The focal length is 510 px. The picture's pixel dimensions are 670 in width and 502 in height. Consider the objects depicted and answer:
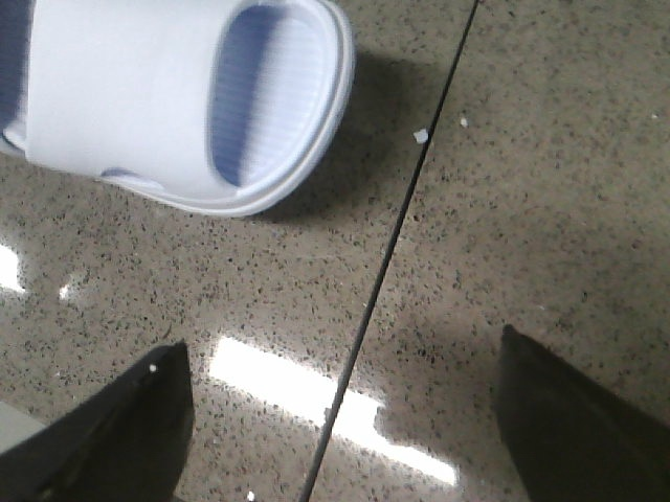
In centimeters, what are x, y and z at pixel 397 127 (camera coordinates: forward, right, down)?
(27.7, 3.5, -6.0)

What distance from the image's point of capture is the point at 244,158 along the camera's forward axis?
214mm

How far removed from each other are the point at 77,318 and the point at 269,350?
12.3 centimetres

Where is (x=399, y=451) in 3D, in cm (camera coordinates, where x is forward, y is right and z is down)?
(23.9, 3.1, 9.8)

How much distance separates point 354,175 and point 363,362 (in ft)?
0.322

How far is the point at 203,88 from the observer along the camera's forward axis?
0.678ft

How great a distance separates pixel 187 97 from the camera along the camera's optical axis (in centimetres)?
20.9

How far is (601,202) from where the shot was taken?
0.240 meters

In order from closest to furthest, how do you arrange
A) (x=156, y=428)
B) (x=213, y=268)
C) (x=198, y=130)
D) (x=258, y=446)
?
1. (x=156, y=428)
2. (x=198, y=130)
3. (x=258, y=446)
4. (x=213, y=268)

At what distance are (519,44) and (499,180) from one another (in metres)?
0.075

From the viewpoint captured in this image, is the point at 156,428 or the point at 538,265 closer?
the point at 156,428

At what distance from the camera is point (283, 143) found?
0.682 ft

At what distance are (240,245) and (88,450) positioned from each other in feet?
0.706

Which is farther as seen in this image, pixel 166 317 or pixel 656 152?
pixel 166 317

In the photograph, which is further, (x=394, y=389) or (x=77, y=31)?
(x=394, y=389)

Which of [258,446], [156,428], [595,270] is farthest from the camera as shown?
[258,446]

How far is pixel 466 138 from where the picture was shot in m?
0.265

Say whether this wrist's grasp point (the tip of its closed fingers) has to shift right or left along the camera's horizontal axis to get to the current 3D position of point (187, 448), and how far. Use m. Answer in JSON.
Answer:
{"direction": "left", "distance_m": 0.034}

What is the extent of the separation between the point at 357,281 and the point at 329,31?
12.4 cm

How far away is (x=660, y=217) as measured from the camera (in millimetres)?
232

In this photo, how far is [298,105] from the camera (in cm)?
19.7

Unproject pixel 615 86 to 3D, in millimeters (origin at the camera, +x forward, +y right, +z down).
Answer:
(251, 137, -74)

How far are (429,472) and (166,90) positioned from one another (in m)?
0.200

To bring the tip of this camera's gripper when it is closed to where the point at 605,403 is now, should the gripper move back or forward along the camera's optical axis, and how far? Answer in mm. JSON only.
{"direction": "back", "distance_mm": 34}

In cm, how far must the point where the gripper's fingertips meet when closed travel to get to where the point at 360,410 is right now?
14.1

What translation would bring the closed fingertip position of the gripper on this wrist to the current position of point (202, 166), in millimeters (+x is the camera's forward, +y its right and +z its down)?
(95, -56, -61)

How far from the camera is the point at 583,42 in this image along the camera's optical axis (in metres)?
0.260
